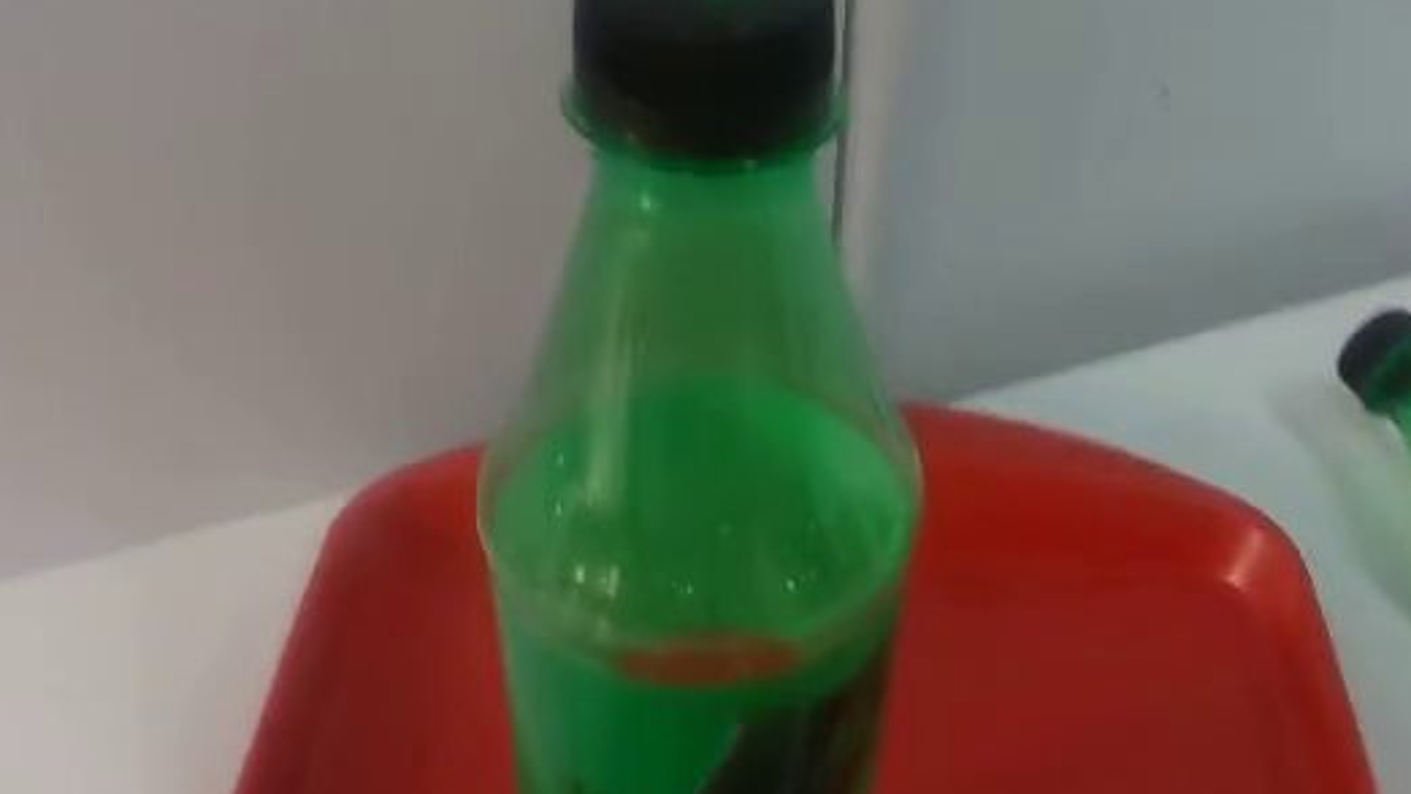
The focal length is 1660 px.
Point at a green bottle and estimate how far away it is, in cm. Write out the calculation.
Position in the image: (700, 475)
Edge pixels: (488, 450), (883, 395)
Size in the image = √((883 - 488)² + (450 - 395)²) = 399 px
Real size ≈ 5.5 cm
Distance from the camera = focal length · real size / size in the image = 1660 · 5.5 / 399 = 22.9 cm
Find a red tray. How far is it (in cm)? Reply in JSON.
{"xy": [1127, 781], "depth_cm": 39.5}
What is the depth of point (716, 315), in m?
0.20
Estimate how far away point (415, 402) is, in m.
0.45
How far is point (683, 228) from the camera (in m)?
0.19
